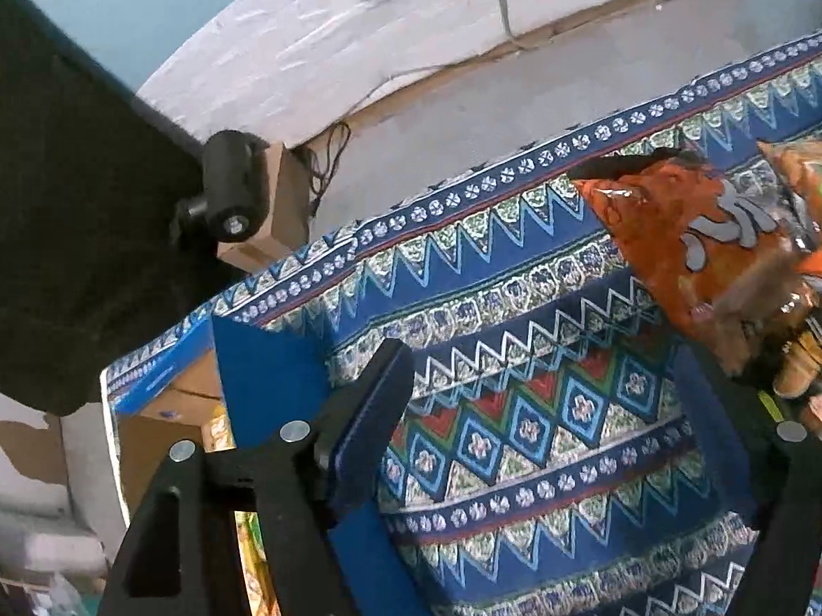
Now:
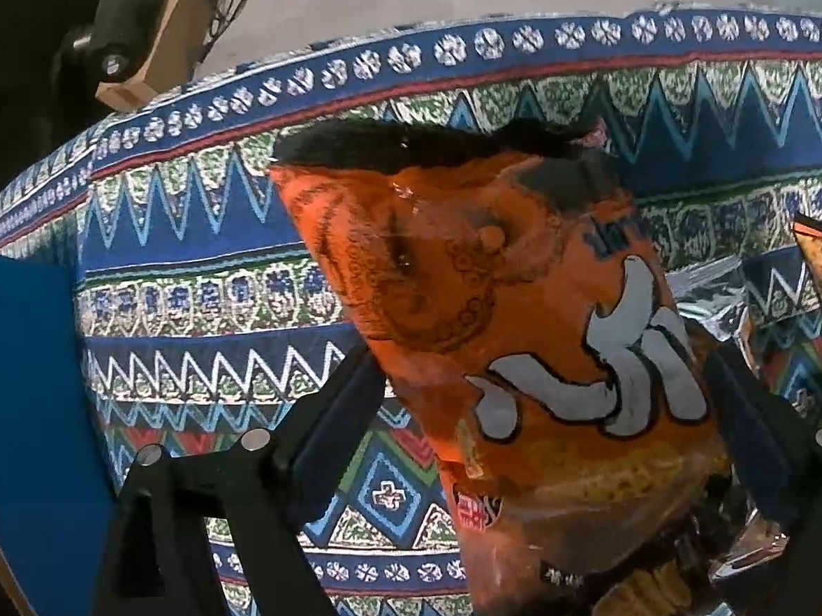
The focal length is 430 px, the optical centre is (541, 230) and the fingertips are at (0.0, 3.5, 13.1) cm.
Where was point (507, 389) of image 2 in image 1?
[696, 236]
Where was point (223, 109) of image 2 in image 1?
[476, 191]
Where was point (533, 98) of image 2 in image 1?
[650, 144]
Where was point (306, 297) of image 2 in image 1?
[562, 278]
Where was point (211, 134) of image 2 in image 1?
[471, 207]
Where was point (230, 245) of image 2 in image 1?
[500, 266]
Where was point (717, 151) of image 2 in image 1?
[743, 142]
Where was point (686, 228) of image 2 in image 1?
[743, 184]
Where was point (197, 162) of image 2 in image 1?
[463, 225]
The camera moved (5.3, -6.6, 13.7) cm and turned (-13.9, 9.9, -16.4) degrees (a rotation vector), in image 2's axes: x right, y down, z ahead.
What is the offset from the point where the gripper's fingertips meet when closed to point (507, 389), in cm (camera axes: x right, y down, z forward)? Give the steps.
Match in image 1: (696, 236)
Lens distortion: small
Corrected for the turn = (696, 236) rotated by (13.9, -9.9, 16.4) degrees = (625, 166)
Parallax in y = 166 - 389 = -223 px
Pixels from centre = 166 - 230 = -64 px
Depth = (focal length * move down - pixels from centre * move ahead) / parallax = (430 * (-6.6) - (-64) * 13.7) / (-223) = (-2838 - (-876.8)) / (-223) = -1961.2 / (-223) = 8.8 cm
Right of the camera = (x - centre x) * depth / focal length = (507 - 541) * 8.8 / 430 = -0.7 cm
Down from the camera = (y - centre y) * depth / focal length = (389 - 230) * 8.8 / 430 = 3.3 cm
Offset = (right, down, depth) - fingertips = (-0.7, 3.3, 8.8) - (0.0, 3.5, 13.1) = (-0.7, -0.2, -4.3) cm
Between the fingers? maybe
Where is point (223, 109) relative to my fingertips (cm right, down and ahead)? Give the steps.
Match in image 1: (476, 191)
Lens distortion: too large to triangulate
Estimated depth: about 13.4 cm
Right of the camera: about -12.9 cm
Down from the camera: about -4.9 cm
Offset = (right, down, depth) - fingertips = (-12.9, -4.9, 13.4) - (0.0, 3.5, 13.1) = (-12.9, -8.4, 0.3) cm
Between the fingers? no
